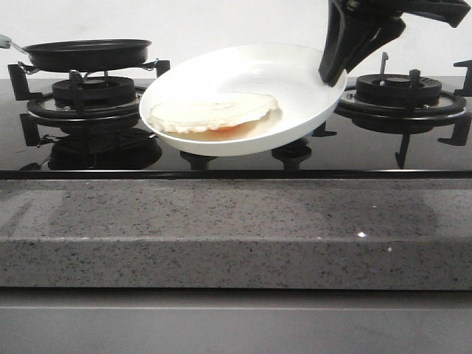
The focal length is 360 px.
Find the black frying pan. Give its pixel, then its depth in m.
(71, 55), 0.430 m
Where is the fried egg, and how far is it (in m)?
(242, 113), 0.267 m
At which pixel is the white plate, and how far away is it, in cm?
(245, 98), 55.1 cm
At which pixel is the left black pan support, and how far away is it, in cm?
(46, 115), 45.7 cm
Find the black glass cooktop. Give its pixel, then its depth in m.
(341, 153), 0.488 m
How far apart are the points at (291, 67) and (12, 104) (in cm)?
71.7
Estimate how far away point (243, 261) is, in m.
0.24
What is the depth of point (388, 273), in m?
0.24
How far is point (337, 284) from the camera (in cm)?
24.3
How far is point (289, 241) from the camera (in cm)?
23.1
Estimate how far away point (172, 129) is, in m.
0.27
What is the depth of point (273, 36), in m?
0.75
